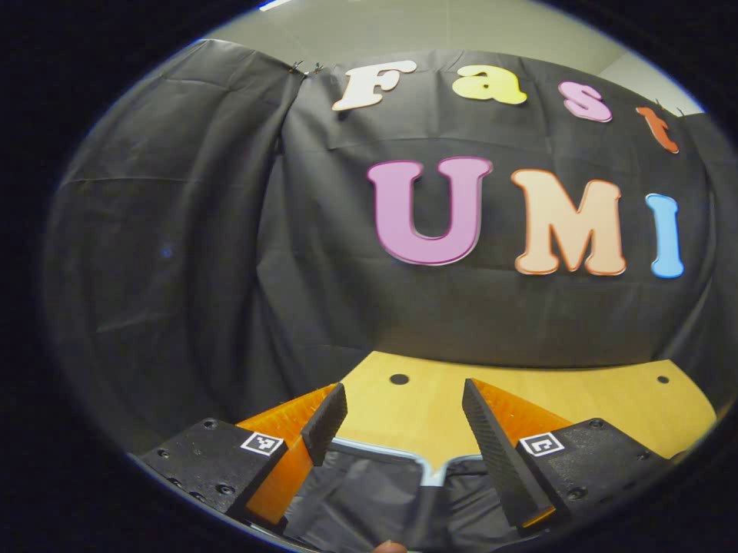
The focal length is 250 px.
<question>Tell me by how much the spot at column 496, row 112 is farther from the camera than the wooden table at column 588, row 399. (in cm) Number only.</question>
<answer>12.8</answer>
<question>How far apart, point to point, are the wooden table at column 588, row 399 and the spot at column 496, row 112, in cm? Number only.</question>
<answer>90.1</answer>
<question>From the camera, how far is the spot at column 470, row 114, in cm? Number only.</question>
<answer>49.6</answer>
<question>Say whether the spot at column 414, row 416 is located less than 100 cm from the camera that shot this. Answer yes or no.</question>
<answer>Yes</answer>
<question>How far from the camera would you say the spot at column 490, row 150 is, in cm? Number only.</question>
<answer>49.4</answer>
